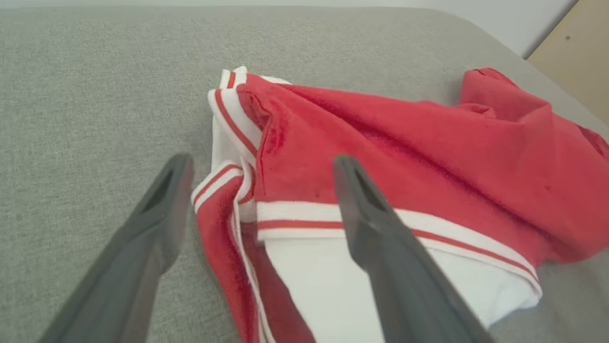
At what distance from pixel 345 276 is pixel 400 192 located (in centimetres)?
6.4

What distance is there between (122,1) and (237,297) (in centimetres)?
48.8

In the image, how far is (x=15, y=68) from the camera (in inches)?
8.16

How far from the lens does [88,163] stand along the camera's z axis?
0.592 ft

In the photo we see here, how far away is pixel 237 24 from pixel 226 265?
0.909 feet

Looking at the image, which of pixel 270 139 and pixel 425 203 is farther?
pixel 425 203

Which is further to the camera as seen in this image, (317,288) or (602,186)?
(602,186)

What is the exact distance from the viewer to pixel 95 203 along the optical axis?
0.168 meters

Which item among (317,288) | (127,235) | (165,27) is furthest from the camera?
(165,27)

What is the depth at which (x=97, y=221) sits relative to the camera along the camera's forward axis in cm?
16.3

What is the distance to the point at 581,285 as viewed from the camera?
28.4 centimetres

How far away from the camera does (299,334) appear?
15.1cm

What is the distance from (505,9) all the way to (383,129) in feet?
3.303

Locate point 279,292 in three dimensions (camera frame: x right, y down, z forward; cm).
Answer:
(-1.1, 5.3, 15.7)

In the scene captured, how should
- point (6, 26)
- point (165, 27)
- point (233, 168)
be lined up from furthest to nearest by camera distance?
point (165, 27)
point (6, 26)
point (233, 168)

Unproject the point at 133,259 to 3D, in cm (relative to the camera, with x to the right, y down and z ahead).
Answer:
(-3.3, 1.8, 6.5)

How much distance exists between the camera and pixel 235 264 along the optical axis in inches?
6.44

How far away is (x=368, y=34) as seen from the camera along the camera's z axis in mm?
437

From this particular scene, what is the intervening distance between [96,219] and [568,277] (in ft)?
1.062

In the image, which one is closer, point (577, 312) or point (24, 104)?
point (24, 104)

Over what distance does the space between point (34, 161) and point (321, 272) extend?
0.528 feet

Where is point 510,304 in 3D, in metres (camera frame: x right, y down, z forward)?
(0.106, 0.069, 0.199)

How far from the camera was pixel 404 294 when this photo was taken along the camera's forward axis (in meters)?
0.072
